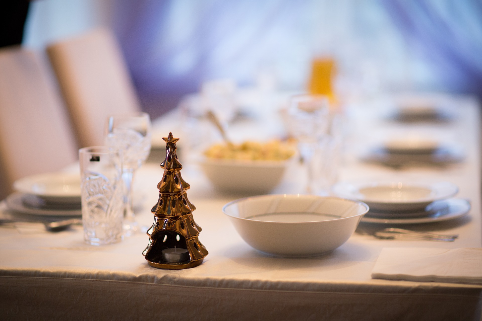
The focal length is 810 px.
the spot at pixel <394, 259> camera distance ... 1.2 m
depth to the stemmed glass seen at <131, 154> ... 1.4 m
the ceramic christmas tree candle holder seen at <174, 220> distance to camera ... 1.2 m
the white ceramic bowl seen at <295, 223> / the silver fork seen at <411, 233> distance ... 0.3 m
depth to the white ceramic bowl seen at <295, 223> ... 1.2 m
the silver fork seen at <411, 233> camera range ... 1.4 m
